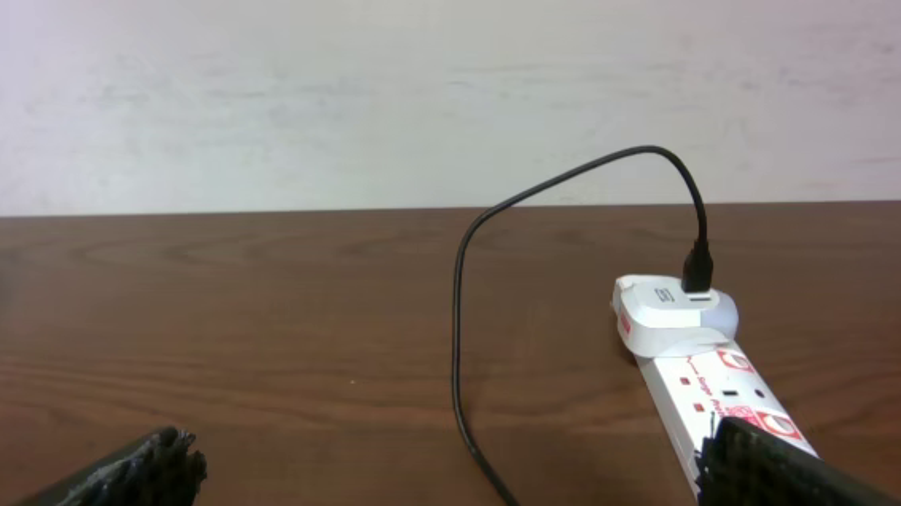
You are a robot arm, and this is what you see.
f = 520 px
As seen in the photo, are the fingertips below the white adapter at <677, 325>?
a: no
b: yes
b
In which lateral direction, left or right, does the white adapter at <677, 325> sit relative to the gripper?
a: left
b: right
b
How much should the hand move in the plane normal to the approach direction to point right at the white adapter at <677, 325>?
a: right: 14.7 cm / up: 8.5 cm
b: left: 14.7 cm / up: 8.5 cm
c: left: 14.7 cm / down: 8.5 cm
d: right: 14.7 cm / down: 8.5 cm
d
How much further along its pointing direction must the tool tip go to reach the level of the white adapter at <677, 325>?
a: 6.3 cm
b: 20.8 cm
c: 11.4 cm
b
